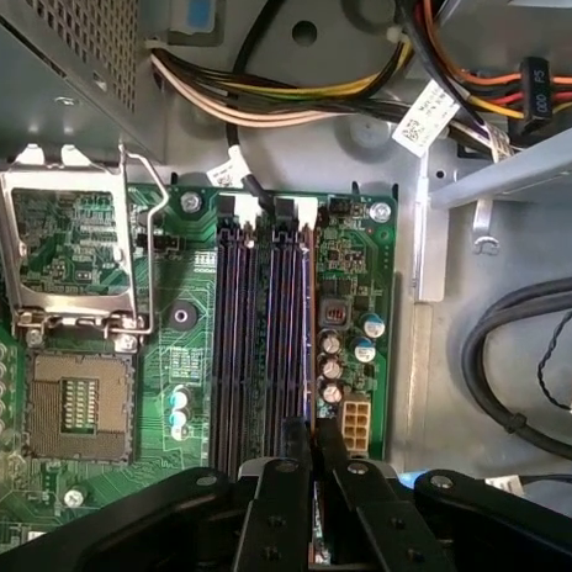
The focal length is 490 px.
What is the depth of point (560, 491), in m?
0.20
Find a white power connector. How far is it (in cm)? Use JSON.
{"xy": [356, 427], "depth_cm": 18.0}
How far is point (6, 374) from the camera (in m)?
0.19
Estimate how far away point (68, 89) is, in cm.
11.0
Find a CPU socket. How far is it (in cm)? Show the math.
Location: (74, 406)
Edges: (28, 405), (132, 409)
Span in the image = √((132 - 28)² + (409 - 405)²) = 104 px
Actual span ≈ 4.0 cm
Depth = focal length × actual span / span in the image = 490 × 4.0 / 104 = 18.8 cm
